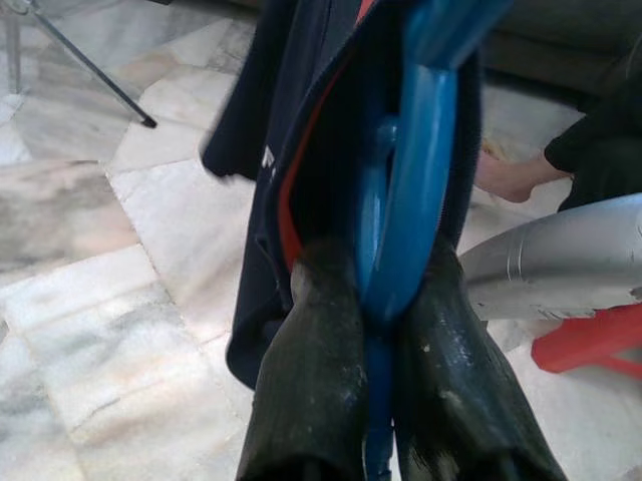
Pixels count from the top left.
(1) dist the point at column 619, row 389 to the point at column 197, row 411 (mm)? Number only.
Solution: 910
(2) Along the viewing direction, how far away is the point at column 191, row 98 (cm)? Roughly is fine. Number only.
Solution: 117
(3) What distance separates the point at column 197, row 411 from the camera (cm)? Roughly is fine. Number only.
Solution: 78
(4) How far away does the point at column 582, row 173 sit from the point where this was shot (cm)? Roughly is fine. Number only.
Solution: 68
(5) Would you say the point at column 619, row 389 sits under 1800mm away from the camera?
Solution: Yes
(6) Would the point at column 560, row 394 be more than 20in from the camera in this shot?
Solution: Yes
